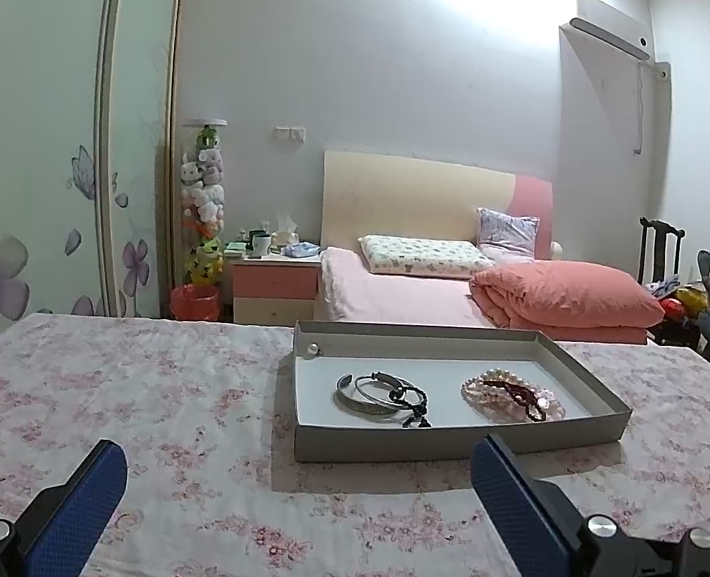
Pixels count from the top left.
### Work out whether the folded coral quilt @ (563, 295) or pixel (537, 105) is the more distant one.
Pixel (537, 105)

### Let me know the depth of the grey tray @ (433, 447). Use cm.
About 29.8 cm

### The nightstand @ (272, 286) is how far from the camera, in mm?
About 2100 mm

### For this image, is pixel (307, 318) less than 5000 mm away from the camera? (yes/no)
Yes

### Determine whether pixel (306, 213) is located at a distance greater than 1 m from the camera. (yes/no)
Yes

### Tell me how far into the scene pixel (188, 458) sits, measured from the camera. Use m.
About 0.274 m

